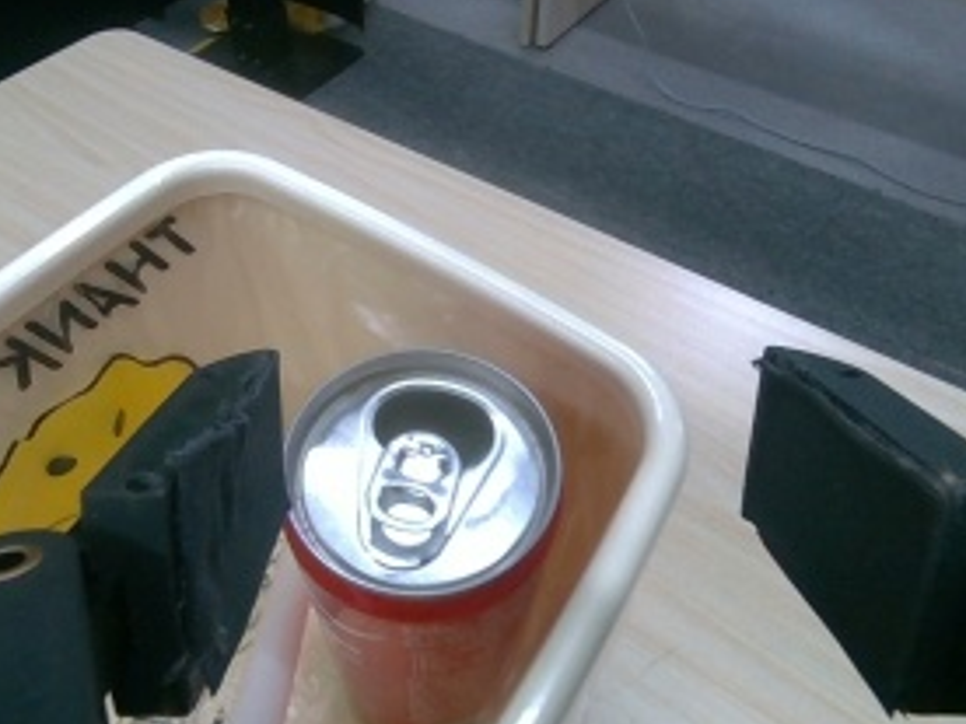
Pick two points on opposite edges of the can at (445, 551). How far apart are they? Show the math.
Physical size ≈ 4.6 cm
Opposite edges: (291, 545), (543, 555)
Apparent size = √((543 - 291)² + (555 - 545)²) = 252 px
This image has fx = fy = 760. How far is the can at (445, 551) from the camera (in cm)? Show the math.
Distance = focal length × physical size / apparent size = 760 × 4.6 / 252 = 13.9 cm
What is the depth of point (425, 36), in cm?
169.8
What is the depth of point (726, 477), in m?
0.32
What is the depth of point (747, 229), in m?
1.32
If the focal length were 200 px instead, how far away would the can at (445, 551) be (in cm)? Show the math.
Distance = focal length × physical size / apparent size = 200 × 4.6 / 252 = 3.7 cm
